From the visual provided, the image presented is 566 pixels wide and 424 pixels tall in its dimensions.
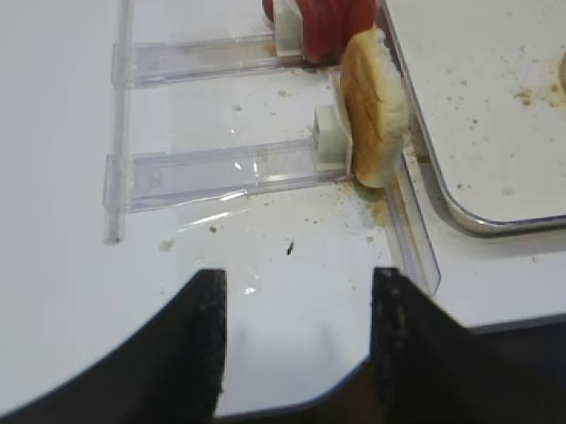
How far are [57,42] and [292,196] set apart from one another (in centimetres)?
22.6

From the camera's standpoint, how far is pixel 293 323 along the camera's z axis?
0.28 m

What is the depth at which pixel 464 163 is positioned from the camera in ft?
1.08

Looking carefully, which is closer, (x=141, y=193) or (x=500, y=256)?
(x=500, y=256)

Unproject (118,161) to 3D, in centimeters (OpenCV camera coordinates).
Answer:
(-10.6, -3.3, 34.0)

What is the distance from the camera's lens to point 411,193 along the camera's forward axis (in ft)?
1.05

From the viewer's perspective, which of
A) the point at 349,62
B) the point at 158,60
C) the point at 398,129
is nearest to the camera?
the point at 398,129

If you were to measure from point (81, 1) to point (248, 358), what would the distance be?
0.32 meters

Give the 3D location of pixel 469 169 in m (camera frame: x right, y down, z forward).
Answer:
(0.117, -0.026, 0.325)

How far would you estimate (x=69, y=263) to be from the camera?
306 millimetres

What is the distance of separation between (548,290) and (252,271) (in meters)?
0.16

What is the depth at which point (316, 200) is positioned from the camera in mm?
322

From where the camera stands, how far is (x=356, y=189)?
1.066 ft

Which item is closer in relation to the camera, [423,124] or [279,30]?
[423,124]

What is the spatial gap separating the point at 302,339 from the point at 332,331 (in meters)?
0.02

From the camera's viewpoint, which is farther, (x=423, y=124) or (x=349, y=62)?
(x=423, y=124)

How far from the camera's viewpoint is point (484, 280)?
0.960 ft

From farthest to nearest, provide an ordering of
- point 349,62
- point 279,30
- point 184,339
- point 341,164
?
point 279,30
point 341,164
point 349,62
point 184,339

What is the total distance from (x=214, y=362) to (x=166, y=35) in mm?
341

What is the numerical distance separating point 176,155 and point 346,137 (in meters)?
0.12

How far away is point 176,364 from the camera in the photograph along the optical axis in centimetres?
7.9

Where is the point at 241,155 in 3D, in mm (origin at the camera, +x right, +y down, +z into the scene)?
(-27, -37, 340)

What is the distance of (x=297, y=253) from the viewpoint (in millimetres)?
305
